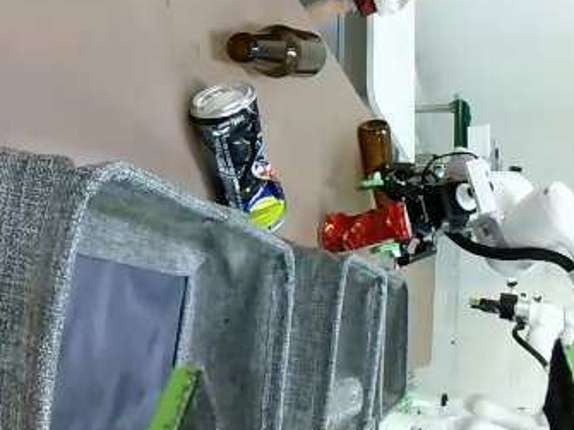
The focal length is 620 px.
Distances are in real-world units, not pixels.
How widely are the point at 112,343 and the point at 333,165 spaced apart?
0.566 m

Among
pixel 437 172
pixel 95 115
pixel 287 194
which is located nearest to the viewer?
pixel 95 115

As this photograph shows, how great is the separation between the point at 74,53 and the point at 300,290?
284mm

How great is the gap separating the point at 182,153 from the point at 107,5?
0.461 feet

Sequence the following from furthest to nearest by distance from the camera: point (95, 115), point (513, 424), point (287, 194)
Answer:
point (513, 424) → point (287, 194) → point (95, 115)

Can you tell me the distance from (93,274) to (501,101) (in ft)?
11.952

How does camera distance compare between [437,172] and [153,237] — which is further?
[437,172]

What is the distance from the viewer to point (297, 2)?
0.747m

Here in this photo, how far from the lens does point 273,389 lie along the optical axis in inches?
18.49

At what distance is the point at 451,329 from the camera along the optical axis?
3.740 m

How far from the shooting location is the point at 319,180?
0.839 meters

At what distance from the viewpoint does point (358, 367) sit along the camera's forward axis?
0.788 m

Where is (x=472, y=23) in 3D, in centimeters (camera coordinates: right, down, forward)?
(93.4, -95.9, 293.2)

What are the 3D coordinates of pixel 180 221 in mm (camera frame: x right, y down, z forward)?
(-69, 5, 402)

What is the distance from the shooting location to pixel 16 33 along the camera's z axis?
0.305 metres

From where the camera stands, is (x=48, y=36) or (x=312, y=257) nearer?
(x=48, y=36)

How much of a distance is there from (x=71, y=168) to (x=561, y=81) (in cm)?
354.1

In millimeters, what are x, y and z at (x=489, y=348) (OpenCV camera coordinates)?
(1252, 828, 3657)

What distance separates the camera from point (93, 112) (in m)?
0.374

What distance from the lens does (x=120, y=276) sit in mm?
393

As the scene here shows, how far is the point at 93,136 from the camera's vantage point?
1.230ft

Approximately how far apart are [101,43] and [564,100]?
11.776 feet
